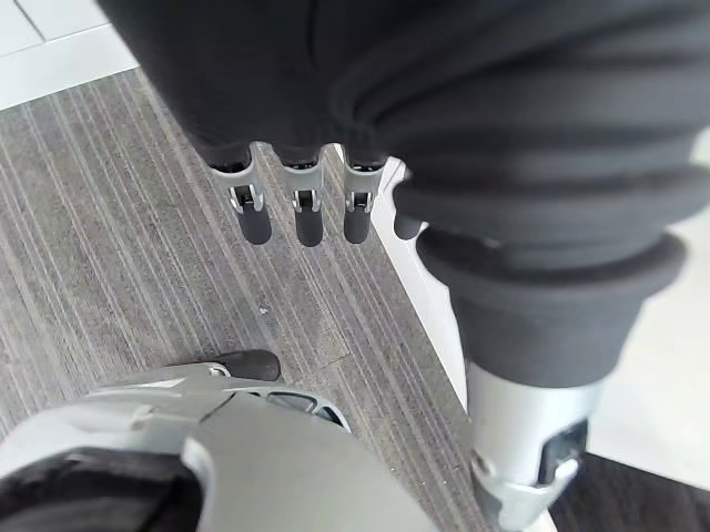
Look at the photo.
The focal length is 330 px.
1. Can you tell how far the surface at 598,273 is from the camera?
6.2 centimeters
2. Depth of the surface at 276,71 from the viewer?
6.2 centimeters
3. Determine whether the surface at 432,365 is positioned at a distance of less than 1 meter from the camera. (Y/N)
Y
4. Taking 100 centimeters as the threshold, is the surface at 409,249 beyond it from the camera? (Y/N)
N
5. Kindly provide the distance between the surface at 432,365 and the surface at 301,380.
24.9 centimeters
